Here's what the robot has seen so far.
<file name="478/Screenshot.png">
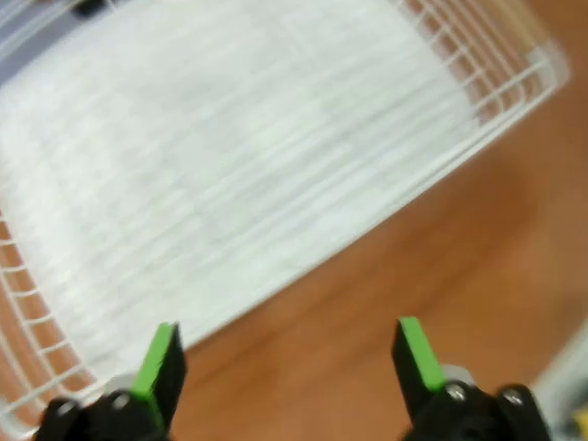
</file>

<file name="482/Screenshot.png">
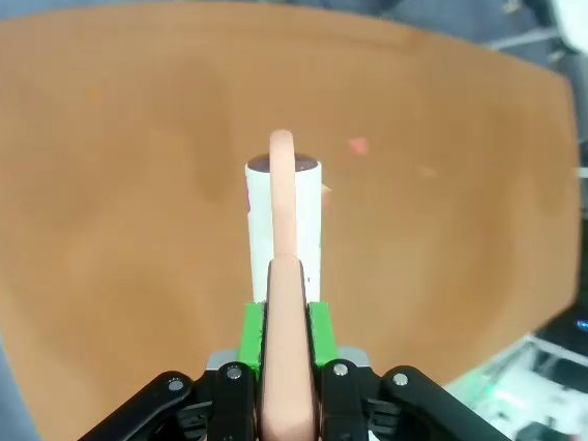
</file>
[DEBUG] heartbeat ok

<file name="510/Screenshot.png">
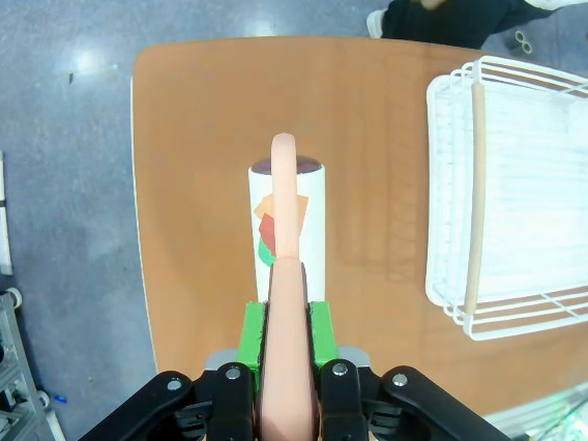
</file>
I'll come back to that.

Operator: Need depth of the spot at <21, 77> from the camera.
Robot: About 45.3 inches.
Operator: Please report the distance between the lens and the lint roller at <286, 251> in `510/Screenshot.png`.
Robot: About 6.7 inches.
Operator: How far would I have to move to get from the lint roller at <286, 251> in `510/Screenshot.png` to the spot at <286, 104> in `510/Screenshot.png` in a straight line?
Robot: About 12.7 inches.
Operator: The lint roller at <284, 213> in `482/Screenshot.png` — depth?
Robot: About 6.7 inches.
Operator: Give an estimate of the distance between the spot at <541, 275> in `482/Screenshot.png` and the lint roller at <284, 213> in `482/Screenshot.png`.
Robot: About 31.1 inches.
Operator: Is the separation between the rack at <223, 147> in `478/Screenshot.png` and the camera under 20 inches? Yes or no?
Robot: Yes.
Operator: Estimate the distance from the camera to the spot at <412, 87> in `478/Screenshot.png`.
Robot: About 13.6 inches.
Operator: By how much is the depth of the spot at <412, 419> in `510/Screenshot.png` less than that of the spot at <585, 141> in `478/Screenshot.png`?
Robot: 10.8 inches.
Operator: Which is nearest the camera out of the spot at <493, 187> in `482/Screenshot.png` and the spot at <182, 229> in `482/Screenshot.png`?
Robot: The spot at <182, 229> in `482/Screenshot.png`.
